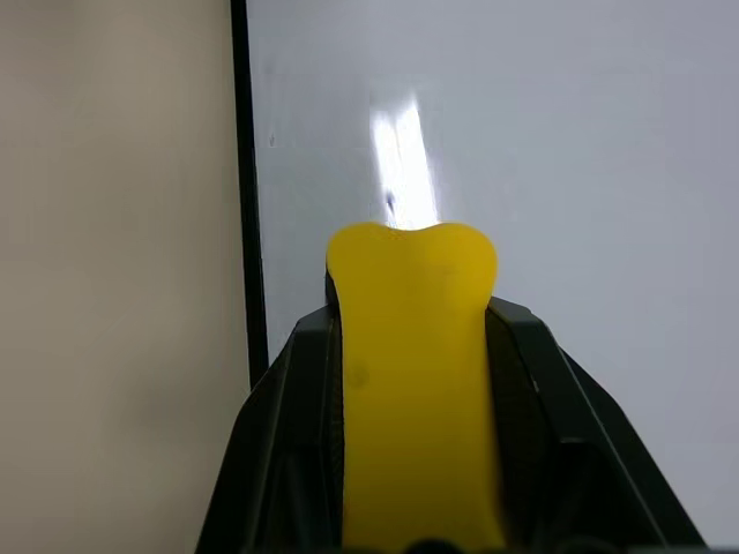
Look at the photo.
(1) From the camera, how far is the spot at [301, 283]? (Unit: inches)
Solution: roughly 4.2in
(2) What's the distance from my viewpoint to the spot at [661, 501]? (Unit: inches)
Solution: roughly 2.2in
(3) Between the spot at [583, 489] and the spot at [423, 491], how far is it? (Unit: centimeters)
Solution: roughly 2.4cm
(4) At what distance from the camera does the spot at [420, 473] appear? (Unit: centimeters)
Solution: roughly 7.4cm
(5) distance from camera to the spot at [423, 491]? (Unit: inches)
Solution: roughly 2.9in
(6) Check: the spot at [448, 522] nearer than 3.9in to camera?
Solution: yes
